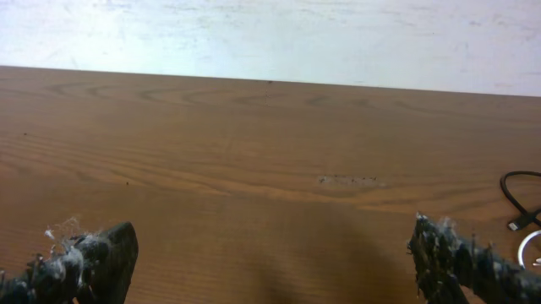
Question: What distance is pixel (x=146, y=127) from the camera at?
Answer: approximately 43.5 cm

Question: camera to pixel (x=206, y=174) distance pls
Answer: approximately 34.7 cm

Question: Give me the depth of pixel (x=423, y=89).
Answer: approximately 56.0 cm

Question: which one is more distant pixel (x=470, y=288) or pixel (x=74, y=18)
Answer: pixel (x=74, y=18)

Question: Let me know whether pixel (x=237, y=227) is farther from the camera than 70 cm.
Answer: no

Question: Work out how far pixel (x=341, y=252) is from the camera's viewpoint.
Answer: approximately 25.8 cm

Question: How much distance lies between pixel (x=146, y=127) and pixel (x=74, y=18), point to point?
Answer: approximately 34.8 cm

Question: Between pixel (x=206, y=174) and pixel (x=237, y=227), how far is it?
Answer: approximately 9.4 cm

